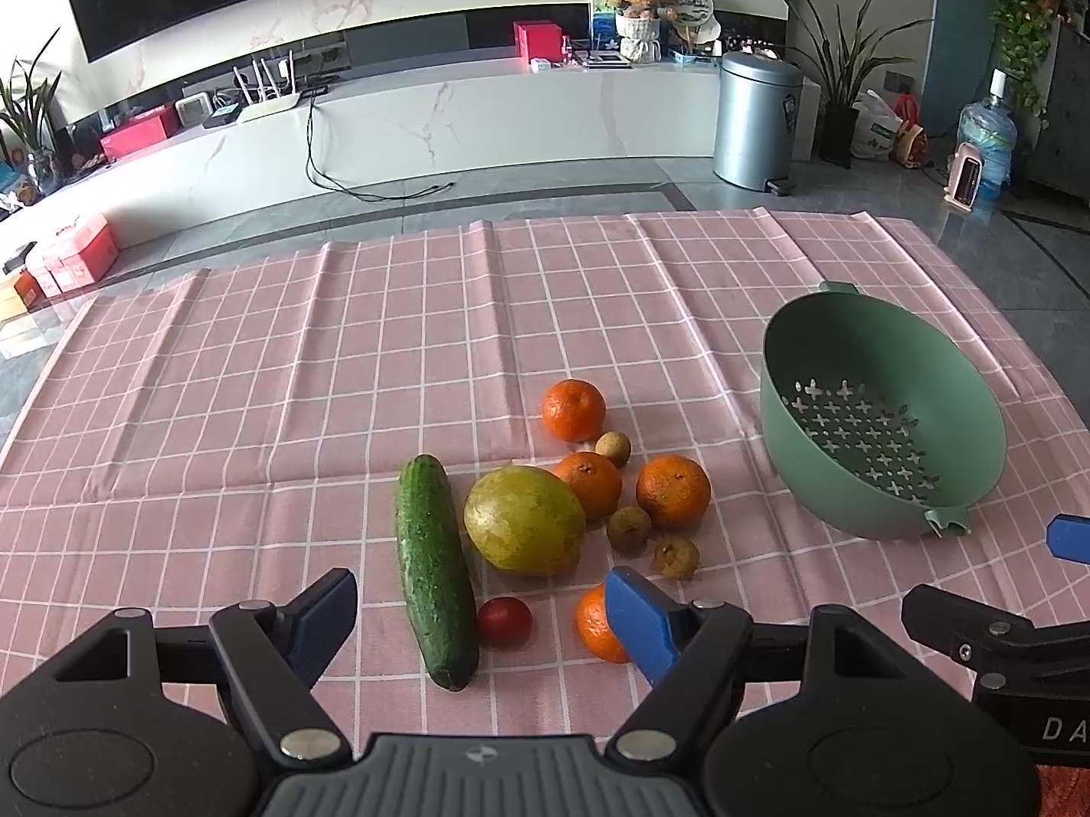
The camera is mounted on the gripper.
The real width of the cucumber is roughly 3.8 cm.
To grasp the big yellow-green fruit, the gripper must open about 6.8 cm.
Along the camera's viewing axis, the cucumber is 30.5 cm out.
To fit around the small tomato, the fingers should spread 3.0 cm.
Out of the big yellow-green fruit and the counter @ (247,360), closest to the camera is the big yellow-green fruit.
